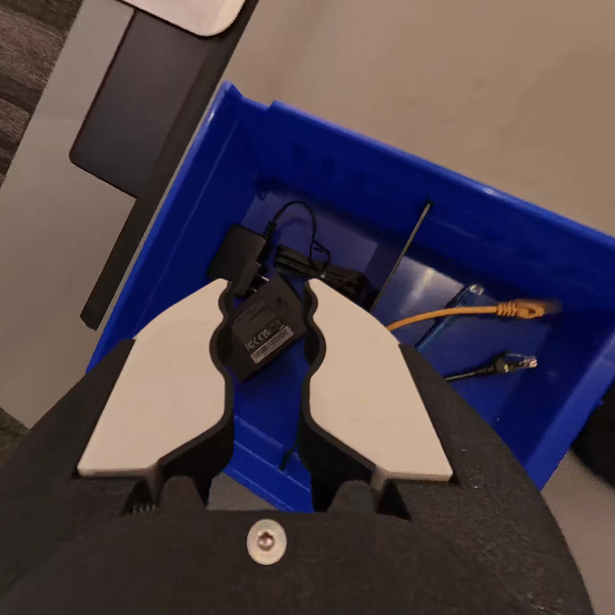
Tell me how far into the scene the spot at (68,579) sits, measured from the camera. Answer in m. No need to be exact. Reply in plain English.
=> Depth: 0.04 m.
Out of the spot at (518,554) and the spot at (305,258), which is closer in? Reply in plain English.
=> the spot at (518,554)
How much deeper does the spot at (413,62) sit in the image than the spot at (205,131)? Answer in m. No need to be exact. Reply in plain English.
=> Around 0.09 m, I think.
Tell me the distance from the viewpoint to the spot at (610,540). Answer in m. No need to be exact. Reply in plain English.
=> Around 0.28 m.
Let me know whether the spot at (601,167) is farther from the camera than 0.4 m.
=> no
how far is the spot at (305,258) from the spot at (68,579) in real life
Answer in m. No need to be exact. Reply in plain English.
=> Looks like 0.26 m.
